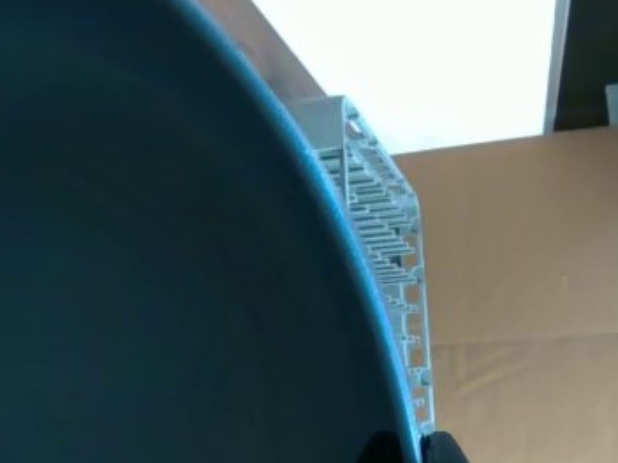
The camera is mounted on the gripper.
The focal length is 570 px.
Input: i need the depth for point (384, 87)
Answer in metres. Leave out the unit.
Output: 0.932
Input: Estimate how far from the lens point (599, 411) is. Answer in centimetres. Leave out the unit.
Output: 102.2
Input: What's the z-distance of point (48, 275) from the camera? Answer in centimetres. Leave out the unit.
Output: 14.6
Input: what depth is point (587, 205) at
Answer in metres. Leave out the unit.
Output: 1.080
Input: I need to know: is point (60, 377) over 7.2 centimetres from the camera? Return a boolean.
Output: true
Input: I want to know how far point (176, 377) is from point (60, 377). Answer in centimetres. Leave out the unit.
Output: 3.1
